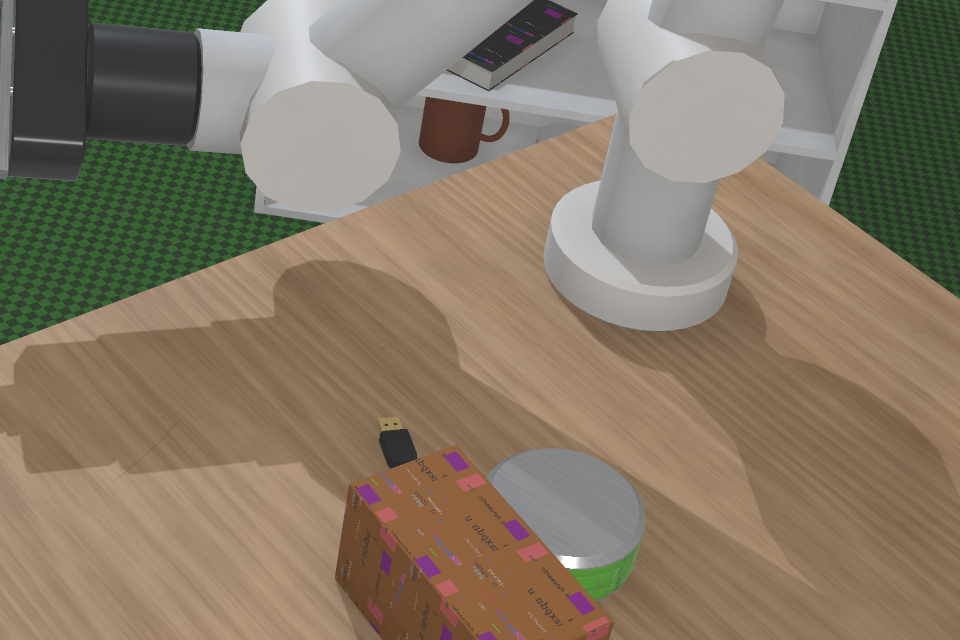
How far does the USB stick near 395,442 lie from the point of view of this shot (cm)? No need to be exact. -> 100 cm.
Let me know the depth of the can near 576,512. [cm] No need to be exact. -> 94 cm.
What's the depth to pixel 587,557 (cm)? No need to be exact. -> 92 cm.
